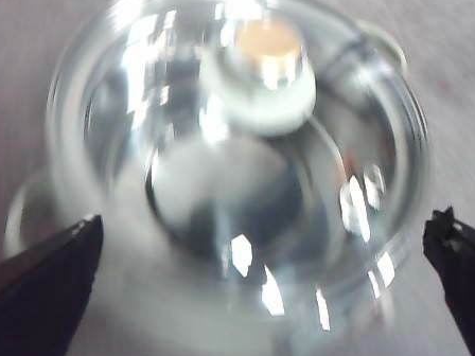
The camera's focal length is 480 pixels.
I need to center on the lid near (206, 189). Shift left or right? left
In gripper-forward terms, how far away is the lid near (206, 189) from the tips, in metres? Just the number. 0.241
